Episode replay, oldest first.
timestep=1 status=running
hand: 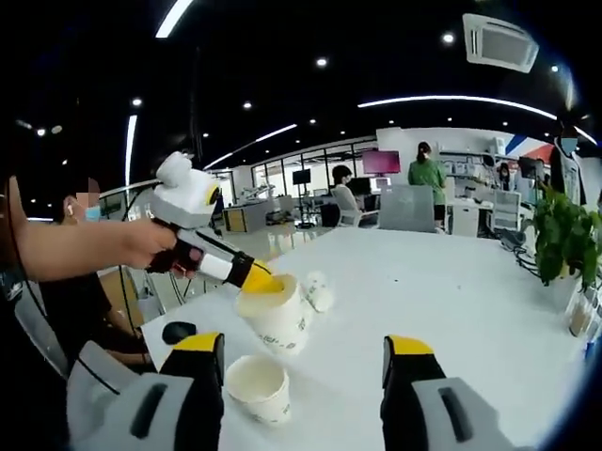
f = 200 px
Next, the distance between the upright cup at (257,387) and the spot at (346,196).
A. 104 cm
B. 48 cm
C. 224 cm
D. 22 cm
C. 224 cm
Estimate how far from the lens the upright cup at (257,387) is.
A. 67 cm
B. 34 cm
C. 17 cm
C. 17 cm
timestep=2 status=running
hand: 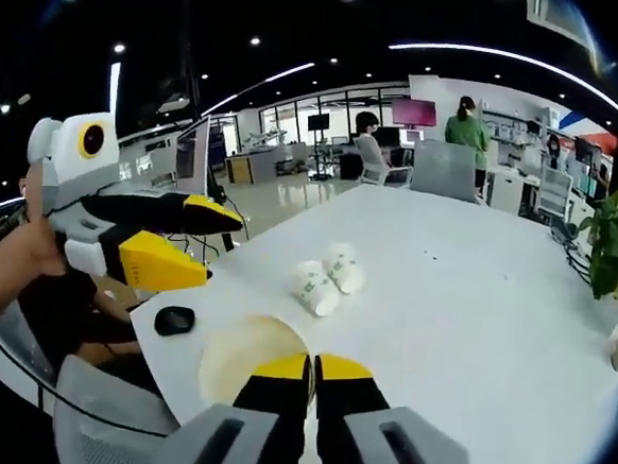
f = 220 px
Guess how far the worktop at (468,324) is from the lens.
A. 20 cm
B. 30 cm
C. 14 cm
B. 30 cm
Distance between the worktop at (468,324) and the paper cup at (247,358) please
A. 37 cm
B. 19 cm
A. 37 cm
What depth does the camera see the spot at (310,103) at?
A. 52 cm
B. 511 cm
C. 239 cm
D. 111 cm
B. 511 cm
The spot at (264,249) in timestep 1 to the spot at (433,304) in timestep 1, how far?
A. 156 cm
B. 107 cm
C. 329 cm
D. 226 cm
C. 329 cm
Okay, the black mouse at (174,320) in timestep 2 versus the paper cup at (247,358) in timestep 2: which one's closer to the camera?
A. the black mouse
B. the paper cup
B. the paper cup
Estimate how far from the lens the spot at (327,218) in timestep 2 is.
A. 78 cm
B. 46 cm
A. 78 cm
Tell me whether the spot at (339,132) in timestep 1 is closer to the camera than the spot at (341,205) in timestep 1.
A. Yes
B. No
B. No
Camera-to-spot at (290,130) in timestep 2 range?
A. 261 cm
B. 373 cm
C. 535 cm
C. 535 cm
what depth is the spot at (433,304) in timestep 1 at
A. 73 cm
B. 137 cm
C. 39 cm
C. 39 cm
